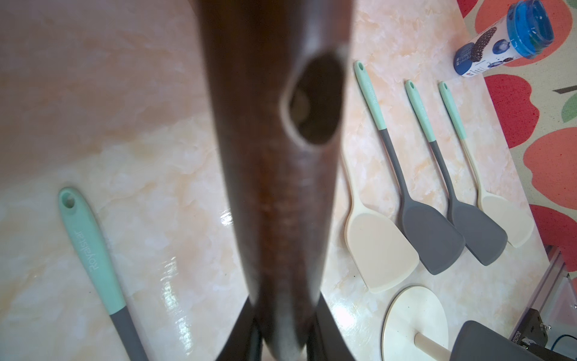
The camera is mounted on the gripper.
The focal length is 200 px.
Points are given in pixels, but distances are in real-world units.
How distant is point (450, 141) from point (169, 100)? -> 48.8 centimeters
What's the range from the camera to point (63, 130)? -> 18.2 centimeters
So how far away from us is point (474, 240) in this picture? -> 34.0 centimeters
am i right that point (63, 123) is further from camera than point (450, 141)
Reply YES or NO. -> NO
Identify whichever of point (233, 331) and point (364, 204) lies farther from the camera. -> Point (364, 204)
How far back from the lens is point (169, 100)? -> 21.7 centimeters
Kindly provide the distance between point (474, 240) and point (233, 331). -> 43.7 centimeters
